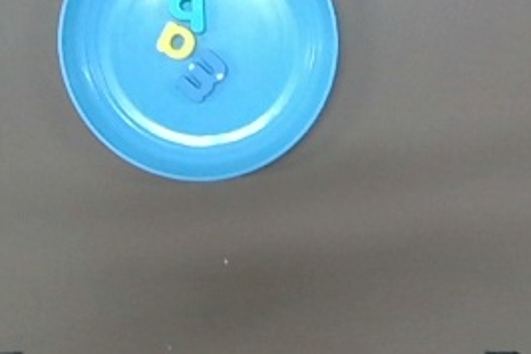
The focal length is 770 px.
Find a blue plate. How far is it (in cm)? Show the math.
Pixel: (195, 34)
Opposite edges: (60, 41), (337, 41)
Span in pixels = 337 - 60 = 277 px
True span ≈ 19.7 cm
Depth = focal length * true span / span in pixels = 770 * 19.7 / 277 = 54.8 cm
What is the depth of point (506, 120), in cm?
58.4
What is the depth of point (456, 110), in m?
0.582
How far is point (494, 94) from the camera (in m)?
0.582
